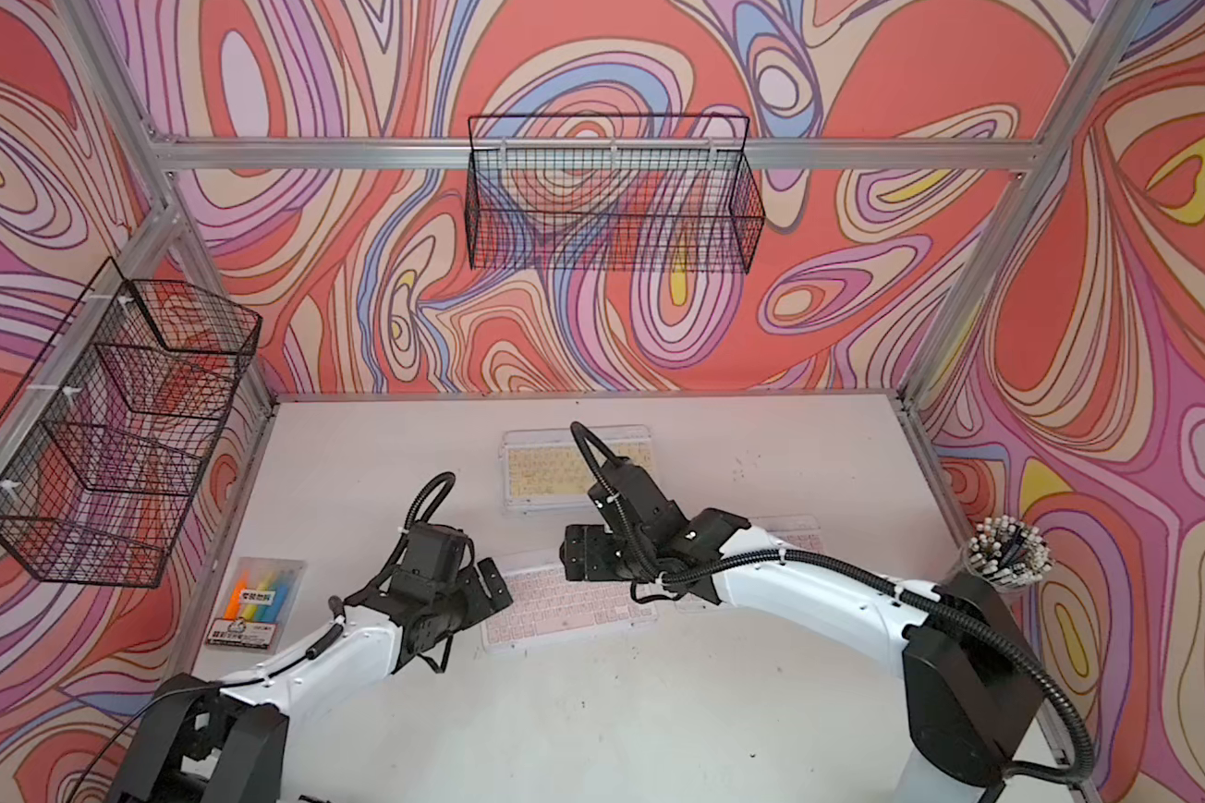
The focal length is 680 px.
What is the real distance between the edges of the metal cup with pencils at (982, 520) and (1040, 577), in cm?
8.7
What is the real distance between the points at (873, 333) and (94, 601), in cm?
122.3
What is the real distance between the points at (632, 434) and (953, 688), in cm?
73.3
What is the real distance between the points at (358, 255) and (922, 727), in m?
0.951
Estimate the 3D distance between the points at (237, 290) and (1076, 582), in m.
1.276
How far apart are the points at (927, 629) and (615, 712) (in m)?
0.479
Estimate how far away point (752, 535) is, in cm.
61.5
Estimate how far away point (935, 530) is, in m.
1.062
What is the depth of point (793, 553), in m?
0.566
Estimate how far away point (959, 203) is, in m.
0.981
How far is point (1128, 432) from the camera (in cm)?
79.0
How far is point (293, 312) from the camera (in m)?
1.126
